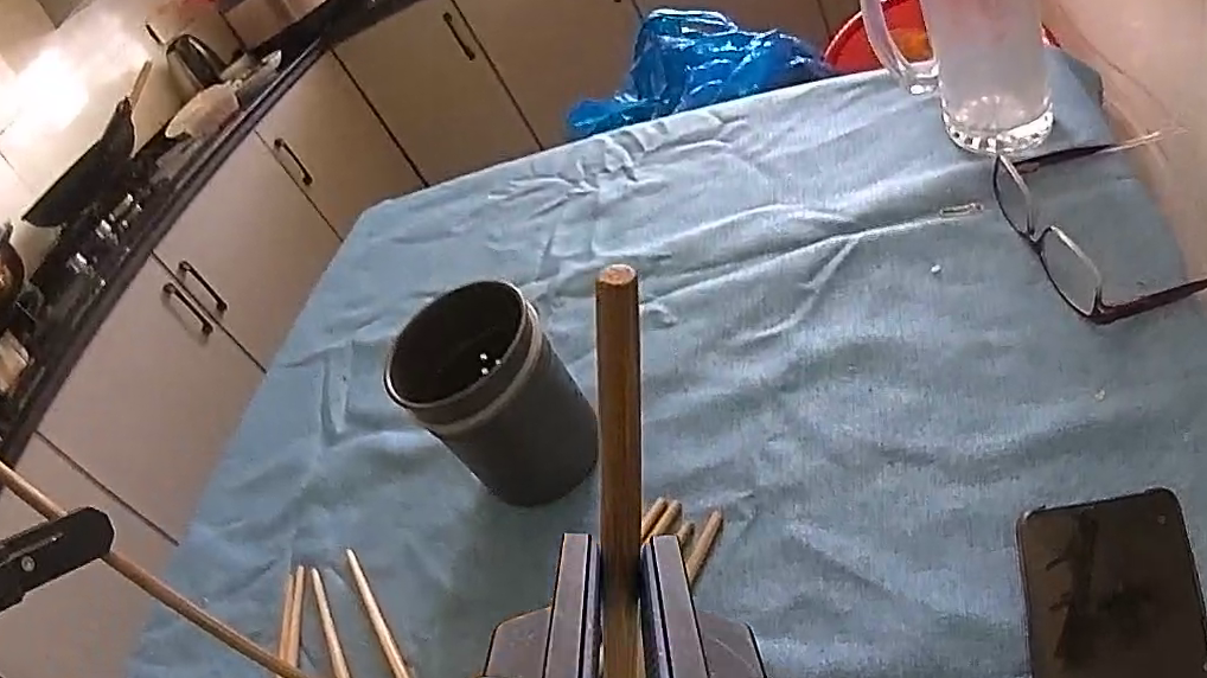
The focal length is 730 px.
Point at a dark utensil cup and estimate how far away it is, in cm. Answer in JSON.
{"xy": [479, 389], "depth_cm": 32.6}
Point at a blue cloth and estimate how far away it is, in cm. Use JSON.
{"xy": [868, 373], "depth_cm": 36.1}
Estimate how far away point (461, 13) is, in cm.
146.7
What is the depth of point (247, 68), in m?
1.573
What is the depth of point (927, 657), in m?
0.256
